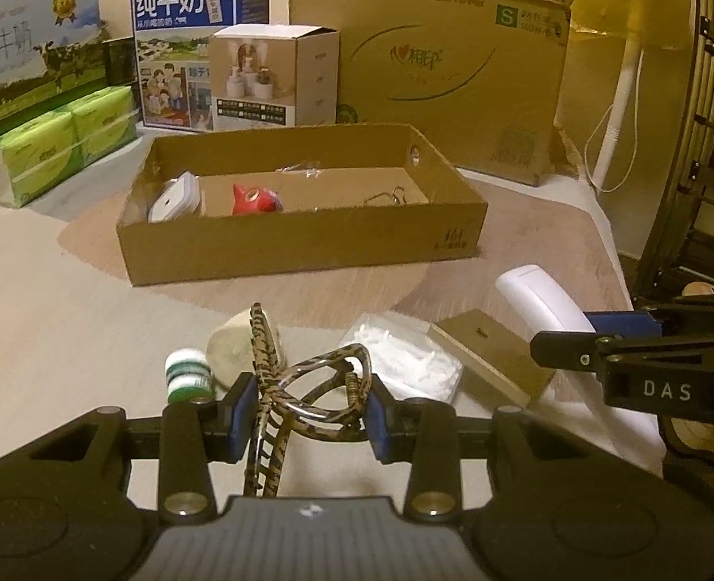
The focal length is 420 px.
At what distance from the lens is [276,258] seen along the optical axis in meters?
0.361

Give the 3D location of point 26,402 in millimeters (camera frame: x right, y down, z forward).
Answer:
(-240, 86, 232)

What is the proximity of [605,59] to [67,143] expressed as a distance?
1.161 m

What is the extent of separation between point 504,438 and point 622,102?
1.068m

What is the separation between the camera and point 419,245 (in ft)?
1.297

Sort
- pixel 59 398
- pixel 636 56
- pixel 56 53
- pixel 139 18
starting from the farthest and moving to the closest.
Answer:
pixel 636 56, pixel 139 18, pixel 56 53, pixel 59 398

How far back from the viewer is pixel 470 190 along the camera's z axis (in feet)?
1.343

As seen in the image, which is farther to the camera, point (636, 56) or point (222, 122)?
point (636, 56)

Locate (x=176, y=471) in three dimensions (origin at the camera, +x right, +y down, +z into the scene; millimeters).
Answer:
(-32, 34, 67)

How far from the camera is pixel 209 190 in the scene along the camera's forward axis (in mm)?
481

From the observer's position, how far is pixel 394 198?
50.4 cm

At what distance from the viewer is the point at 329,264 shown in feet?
1.248

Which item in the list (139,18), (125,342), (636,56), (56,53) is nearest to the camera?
(125,342)

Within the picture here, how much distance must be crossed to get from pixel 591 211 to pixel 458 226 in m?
0.295

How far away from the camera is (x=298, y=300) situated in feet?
1.158

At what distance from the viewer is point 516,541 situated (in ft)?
0.168

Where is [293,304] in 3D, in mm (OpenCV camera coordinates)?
(-53, 11, 349)

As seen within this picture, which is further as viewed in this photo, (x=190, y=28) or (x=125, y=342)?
(x=190, y=28)

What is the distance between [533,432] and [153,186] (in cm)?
45.8

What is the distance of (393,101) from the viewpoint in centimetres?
56.8

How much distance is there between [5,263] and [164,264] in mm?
217

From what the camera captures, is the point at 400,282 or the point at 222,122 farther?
the point at 222,122

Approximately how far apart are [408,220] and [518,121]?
0.299 m
